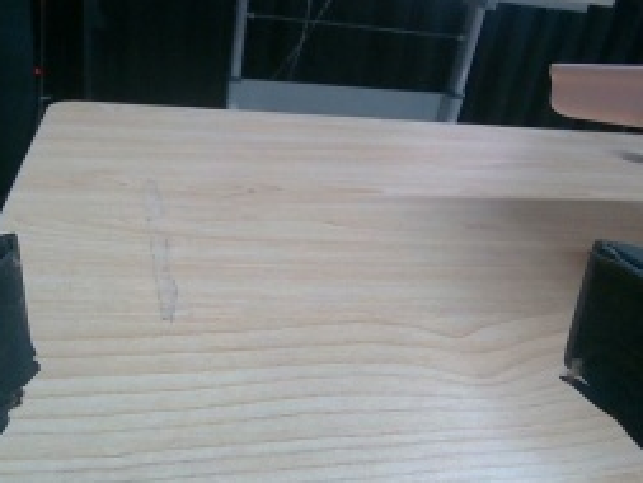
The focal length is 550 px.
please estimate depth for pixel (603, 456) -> 19.7 cm
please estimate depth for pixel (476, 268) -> 30.1 cm
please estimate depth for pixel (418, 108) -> 146.0 cm
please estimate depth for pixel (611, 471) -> 19.2 cm
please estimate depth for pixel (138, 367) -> 18.6 cm
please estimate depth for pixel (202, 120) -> 44.5 cm
